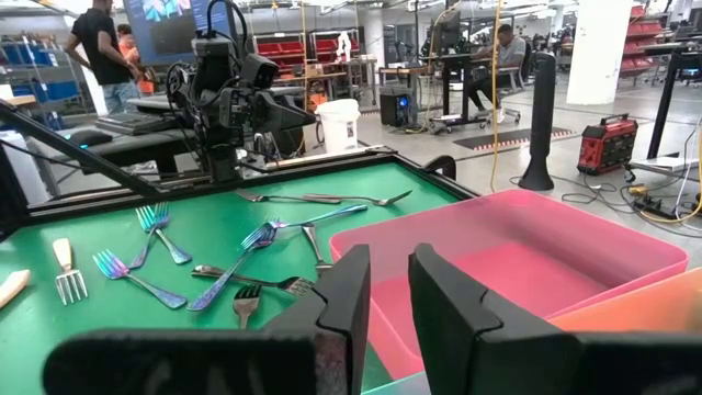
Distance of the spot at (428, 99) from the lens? 4637 mm, roughly.
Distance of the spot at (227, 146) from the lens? 686 mm, roughly.
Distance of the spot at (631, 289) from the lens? 263 mm, roughly.
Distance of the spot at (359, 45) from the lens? 4715 mm, roughly.
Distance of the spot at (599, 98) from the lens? 4370 mm, roughly.
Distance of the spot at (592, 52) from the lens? 4202 mm, roughly.
